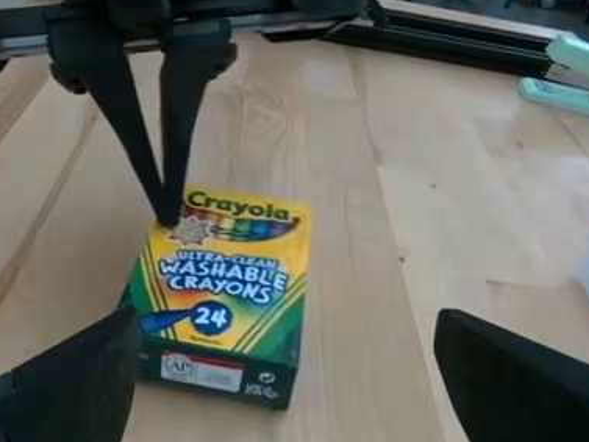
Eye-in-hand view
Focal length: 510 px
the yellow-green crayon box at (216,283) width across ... 6.8 cm
